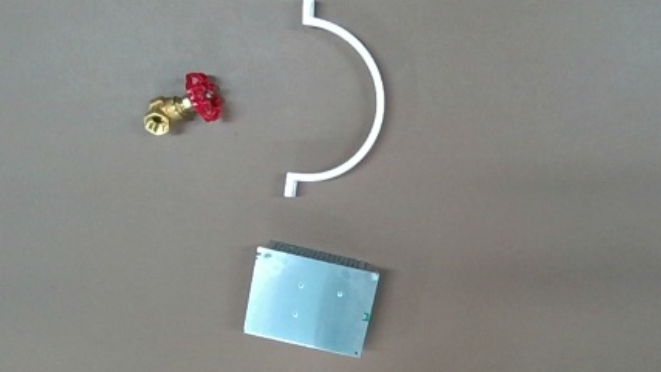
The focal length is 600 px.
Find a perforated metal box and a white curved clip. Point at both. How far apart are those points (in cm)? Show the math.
Perforated metal box: at (311, 296), depth ≈ 63.5 cm
White curved clip: at (308, 17), depth ≈ 58.9 cm
Offset across the image ≈ 27.8 cm
Depth offset = 63.5 - 58.9 = 4.6 cm
Distance = sqrt(offset across the image^2 + depth offset^2) = sqrt(27.8^2 + 4.6^2) = 28.2 cm
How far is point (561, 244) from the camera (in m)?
0.65
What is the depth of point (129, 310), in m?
0.69
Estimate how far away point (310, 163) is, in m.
0.64
